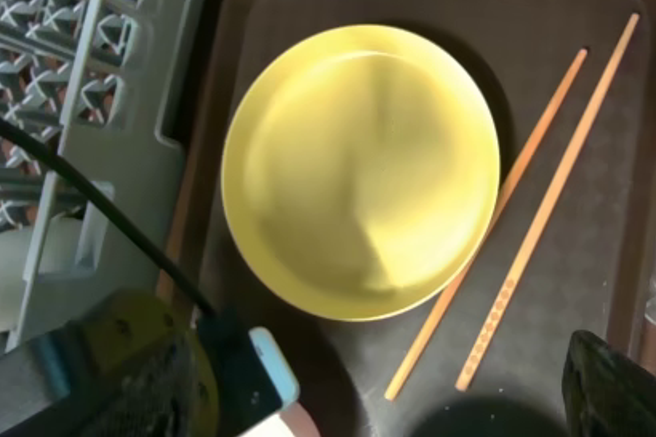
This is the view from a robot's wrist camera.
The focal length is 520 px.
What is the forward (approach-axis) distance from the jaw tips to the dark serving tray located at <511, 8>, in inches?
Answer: 10.5 inches
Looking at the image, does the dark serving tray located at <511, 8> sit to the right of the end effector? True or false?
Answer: true
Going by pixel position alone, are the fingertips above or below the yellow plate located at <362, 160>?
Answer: below
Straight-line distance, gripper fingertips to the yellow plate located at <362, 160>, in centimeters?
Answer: 25.2 centimeters
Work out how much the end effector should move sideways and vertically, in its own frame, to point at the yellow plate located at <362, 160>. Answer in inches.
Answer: left: 0.3 inches and down: 2.2 inches
